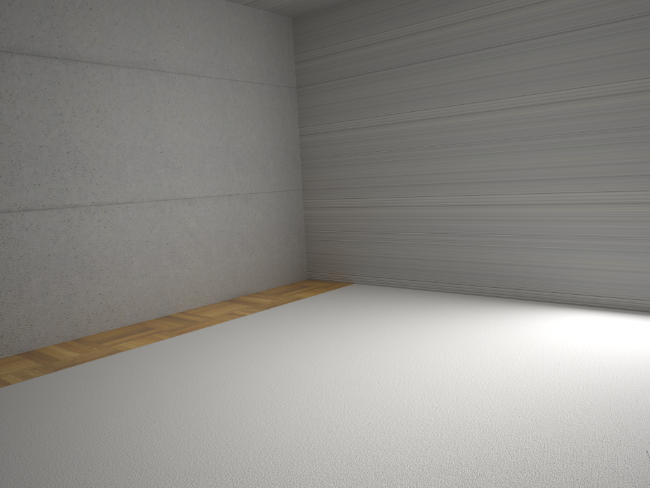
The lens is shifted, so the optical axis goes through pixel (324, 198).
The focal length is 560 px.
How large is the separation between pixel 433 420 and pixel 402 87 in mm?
3780

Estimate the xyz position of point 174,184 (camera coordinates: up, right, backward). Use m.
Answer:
(0.14, -1.45, -5.41)

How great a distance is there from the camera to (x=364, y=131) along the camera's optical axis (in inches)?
241

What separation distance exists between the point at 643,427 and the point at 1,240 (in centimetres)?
430

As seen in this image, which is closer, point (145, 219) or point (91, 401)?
point (91, 401)

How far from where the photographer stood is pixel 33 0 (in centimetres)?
445

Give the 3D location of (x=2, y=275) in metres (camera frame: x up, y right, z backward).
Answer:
(-0.58, -2.44, -4.23)

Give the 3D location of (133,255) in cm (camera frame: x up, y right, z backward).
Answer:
(-51, -173, -506)

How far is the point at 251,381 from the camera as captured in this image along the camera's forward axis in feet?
11.2

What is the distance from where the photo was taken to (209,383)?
3417mm

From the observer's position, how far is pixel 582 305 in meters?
4.76

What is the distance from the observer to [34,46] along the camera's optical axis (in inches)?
175

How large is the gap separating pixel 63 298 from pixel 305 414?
266 cm

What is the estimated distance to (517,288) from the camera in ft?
16.8

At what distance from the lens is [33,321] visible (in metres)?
4.40

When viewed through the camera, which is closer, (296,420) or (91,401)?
(296,420)

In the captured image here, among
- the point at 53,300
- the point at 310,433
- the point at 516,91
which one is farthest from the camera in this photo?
the point at 516,91

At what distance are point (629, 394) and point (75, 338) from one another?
4038 mm

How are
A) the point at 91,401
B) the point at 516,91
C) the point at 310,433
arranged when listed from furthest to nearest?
the point at 516,91 > the point at 91,401 > the point at 310,433

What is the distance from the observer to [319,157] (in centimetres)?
656

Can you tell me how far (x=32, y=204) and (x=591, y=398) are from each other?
4.10 metres

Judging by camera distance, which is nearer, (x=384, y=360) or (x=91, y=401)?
(x=91, y=401)

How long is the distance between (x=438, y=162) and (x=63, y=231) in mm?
3457
